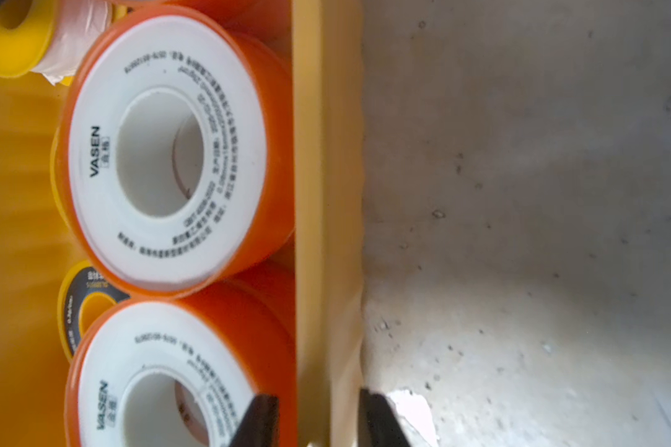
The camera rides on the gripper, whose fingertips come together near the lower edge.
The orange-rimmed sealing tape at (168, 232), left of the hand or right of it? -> left
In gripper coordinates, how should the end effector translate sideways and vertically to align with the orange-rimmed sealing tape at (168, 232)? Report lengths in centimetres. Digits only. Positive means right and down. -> (-3.4, -2.9)
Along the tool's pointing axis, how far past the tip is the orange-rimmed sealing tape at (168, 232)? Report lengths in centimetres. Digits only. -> 2.7
